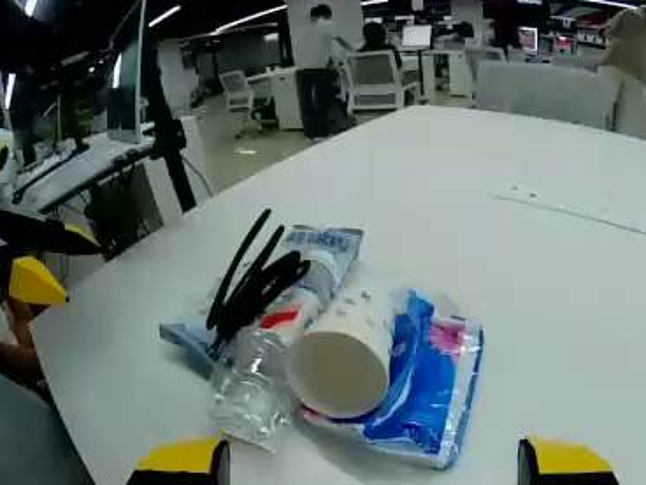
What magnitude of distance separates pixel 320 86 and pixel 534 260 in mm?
3624

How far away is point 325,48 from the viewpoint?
3.362 m

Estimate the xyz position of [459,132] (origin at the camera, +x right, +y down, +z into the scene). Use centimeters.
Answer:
(30.8, -26.1, 79.4)

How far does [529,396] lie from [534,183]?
404mm

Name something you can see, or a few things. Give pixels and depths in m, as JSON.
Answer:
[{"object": "white paper cup", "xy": [343, 350], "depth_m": 0.211}]

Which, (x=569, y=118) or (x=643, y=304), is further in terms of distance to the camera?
(x=569, y=118)

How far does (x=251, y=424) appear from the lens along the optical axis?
8.70 inches

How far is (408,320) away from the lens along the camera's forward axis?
26.6 centimetres

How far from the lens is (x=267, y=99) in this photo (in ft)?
14.574

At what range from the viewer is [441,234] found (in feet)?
1.393

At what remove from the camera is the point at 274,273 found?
0.937 ft

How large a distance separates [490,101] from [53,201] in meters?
1.186

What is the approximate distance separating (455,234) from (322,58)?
3536mm

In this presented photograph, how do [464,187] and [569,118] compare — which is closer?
[464,187]

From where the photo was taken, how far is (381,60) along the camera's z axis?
2752mm

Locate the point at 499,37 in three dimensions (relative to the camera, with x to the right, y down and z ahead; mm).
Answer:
(1372, -1724, 2456)

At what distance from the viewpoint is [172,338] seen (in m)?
0.309

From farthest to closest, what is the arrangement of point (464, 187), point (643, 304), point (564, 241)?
point (464, 187) → point (564, 241) → point (643, 304)
